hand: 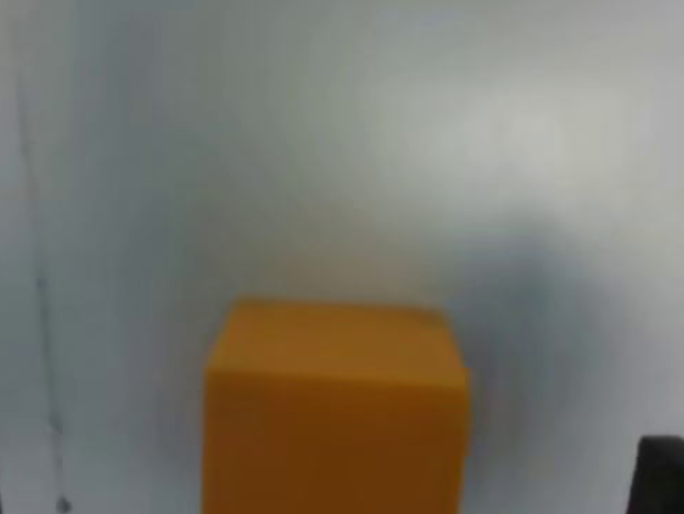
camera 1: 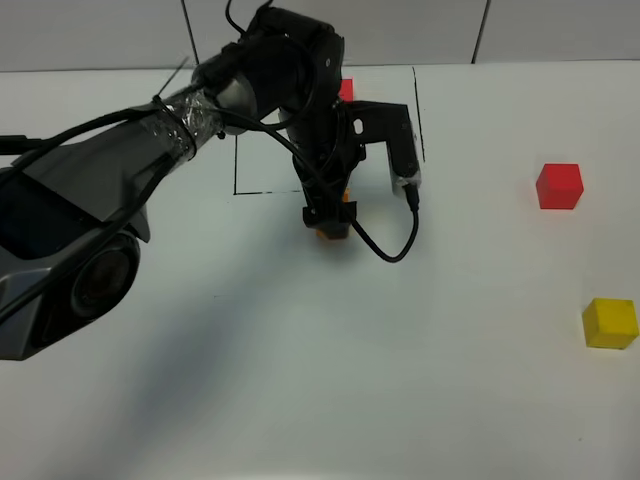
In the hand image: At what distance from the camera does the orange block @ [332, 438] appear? Approximately 129 mm
